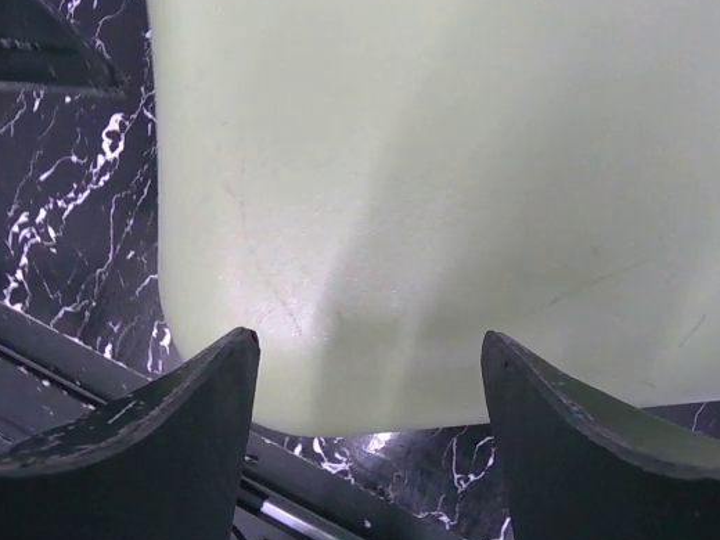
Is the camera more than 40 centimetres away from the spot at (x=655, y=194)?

No

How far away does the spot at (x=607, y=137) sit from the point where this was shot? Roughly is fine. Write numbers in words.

Twenty centimetres

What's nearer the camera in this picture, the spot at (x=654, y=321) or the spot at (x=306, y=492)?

The spot at (x=654, y=321)

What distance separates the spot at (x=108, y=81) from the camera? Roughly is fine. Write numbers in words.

Thirty-three centimetres

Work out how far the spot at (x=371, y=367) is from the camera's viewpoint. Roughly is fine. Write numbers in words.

Twenty centimetres

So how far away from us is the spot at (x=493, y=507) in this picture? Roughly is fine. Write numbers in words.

Forty-one centimetres

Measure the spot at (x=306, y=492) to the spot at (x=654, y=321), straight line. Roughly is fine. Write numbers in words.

Thirty-four centimetres

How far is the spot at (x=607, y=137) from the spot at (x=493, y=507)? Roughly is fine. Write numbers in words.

Thirty-one centimetres

